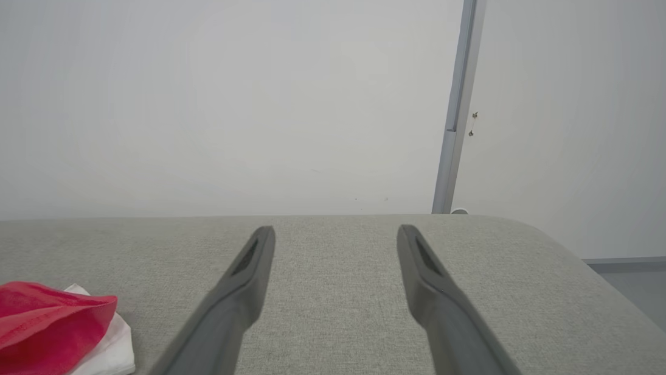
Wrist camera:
For this image, is the camera closer to the spot at pixel <598, 321> or not, when compared with the spot at pixel <608, 373>?
A. No
B. Yes
-> A
How do the spot at pixel <21, 277> and the spot at pixel <404, 52> compare, which is closer to the camera?
A. the spot at pixel <21, 277>
B. the spot at pixel <404, 52>
-> A
How far into the scene is the spot at pixel <441, 94>, counting from the camera?
A. 22.5 inches
B. 82.7 inches
C. 43.2 inches
D. 158.4 inches
-> A
How far are the spot at pixel <268, 27> and the spot at pixel <404, 52> from each other?
A. 9.5 inches
B. 15.5 inches
C. 25.3 inches
-> A
Please compute the straight-line distance between the spot at pixel <441, 94> and the spot at pixel <598, 321>.
A. 16.5 inches
B. 25.4 inches
-> A
Guess how far the spot at pixel <193, 7> is from the lens.
A. 11.1 inches
B. 19.0 inches
C. 6.5 inches
D. 3.8 inches
-> B
Guess how far the spot at pixel <268, 27> is from the lens.
A. 9.9 inches
B. 19.9 inches
C. 4.9 inches
-> B
distance from the spot at pixel <21, 277> to the spot at pixel <193, 7>?
A. 10.4 inches
B. 17.6 inches
-> B
